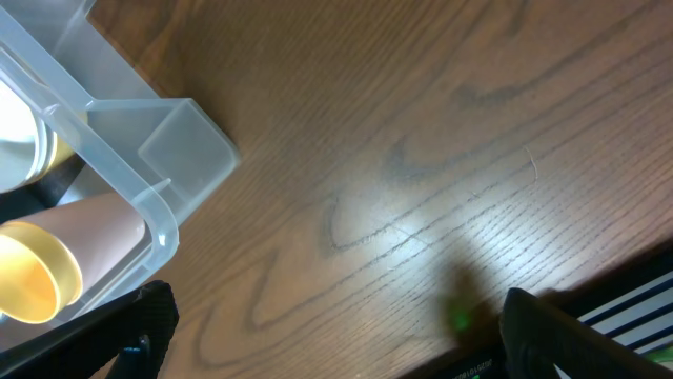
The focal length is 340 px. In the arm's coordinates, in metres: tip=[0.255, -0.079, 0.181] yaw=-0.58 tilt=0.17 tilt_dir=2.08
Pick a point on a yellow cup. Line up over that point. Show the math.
Yellow cup: pixel (40, 274)
Spot straight below the gripper: (370, 149)
Gap right in the picture ≈ -0.212 m
Gap up in the picture ≈ -0.068 m
Picture right, in the arm's axes = (cos(yaw), sin(yaw)) = (cos(-0.58), sin(-0.58)) = (0.836, -0.548)
Picture up, in the arm's axes = (-sin(yaw), cos(yaw)) = (0.548, 0.836)
Move = gap right × picture right + gap up × picture up = -0.212 × (0.836, -0.548) + (-0.068) × (0.548, 0.836) = (-0.214, 0.059) m
New position = tip + move = (0.255, -0.079) + (-0.214, 0.059) = (0.041, -0.020) m
Distance to move = √((-0.214)² + 0.059²) = 0.222 m
Already lined up (within 0.02 m)? 0.222 ≥ 0.02, so no
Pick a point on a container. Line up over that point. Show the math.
Container: pixel (148, 141)
Spot straight below the gripper: (370, 149)
Gap right in the picture ≈ -0.195 m
Gap up in the picture ≈ -0.001 m
Picture right, in the arm's axes = (cos(yaw), sin(yaw)) = (cos(-0.58), sin(-0.58)) = (0.836, -0.548)
Picture up, in the arm's axes = (-sin(yaw), cos(yaw)) = (0.548, 0.836)
Move = gap right × picture right + gap up × picture up = -0.195 × (0.836, -0.548) + (-0.001) × (0.548, 0.836) = (-0.164, 0.106) m
New position = tip + move = (0.255, -0.079) + (-0.164, 0.106) = (0.091, 0.027) m
Distance to move = √((-0.164)² + 0.106²) = 0.195 m
Already lined up (within 0.02 m)? 0.195 ≥ 0.02, so no
